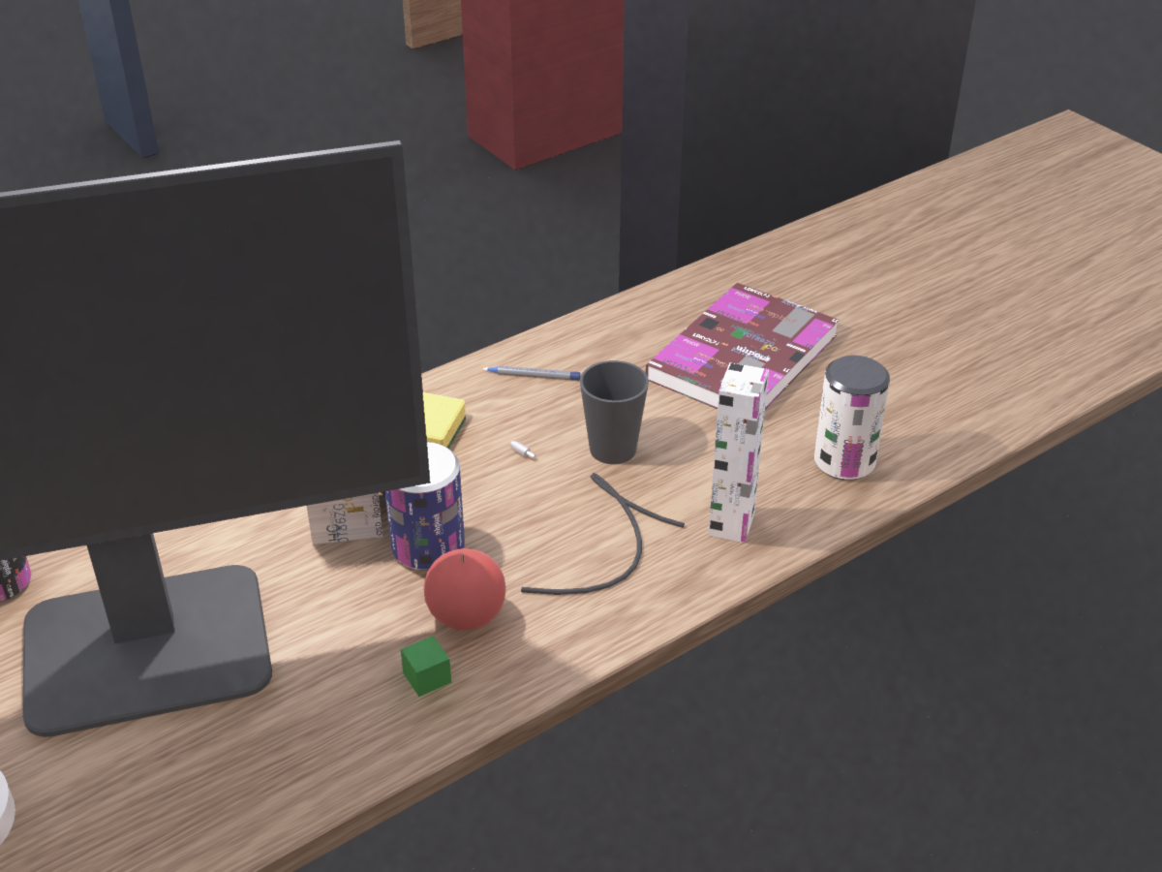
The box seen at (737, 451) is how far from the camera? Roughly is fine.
5 ft.

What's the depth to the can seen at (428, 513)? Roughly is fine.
5 ft.

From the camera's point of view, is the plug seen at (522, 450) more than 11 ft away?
No.

